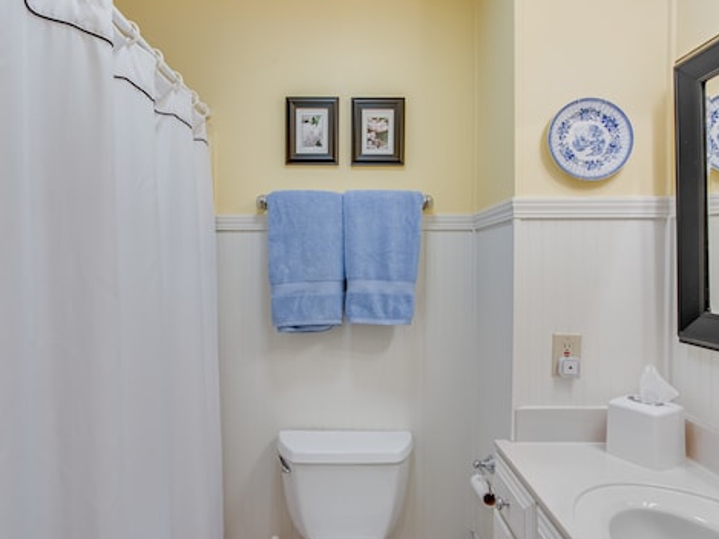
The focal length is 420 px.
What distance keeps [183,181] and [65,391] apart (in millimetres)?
681

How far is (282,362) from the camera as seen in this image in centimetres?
160

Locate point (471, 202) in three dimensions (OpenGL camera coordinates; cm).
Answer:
(42, 25, -158)

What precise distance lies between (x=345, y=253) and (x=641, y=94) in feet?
3.27

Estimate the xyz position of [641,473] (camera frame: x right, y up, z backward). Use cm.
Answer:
(66, -48, -100)

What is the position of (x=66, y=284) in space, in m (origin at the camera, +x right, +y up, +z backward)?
(-0.53, -0.03, -0.76)

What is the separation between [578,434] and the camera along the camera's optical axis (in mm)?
1171

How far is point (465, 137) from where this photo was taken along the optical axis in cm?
157

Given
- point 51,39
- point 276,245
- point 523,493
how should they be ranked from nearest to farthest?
1. point 51,39
2. point 523,493
3. point 276,245

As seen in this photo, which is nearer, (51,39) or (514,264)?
(51,39)

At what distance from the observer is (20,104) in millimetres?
638

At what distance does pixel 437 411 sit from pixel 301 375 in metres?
0.53

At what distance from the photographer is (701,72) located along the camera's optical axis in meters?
1.02

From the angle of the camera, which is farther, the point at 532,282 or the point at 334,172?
the point at 334,172

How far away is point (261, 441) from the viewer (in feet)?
5.25

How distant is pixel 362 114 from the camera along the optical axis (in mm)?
1555

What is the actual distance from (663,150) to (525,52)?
18.4 inches

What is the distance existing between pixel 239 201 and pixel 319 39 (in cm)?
68

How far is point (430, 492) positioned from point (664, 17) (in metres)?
1.69

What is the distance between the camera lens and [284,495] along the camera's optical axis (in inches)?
62.8

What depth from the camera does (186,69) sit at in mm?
1580

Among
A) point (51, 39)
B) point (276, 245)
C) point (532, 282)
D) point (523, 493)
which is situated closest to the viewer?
point (51, 39)

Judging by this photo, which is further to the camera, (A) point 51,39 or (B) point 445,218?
(B) point 445,218
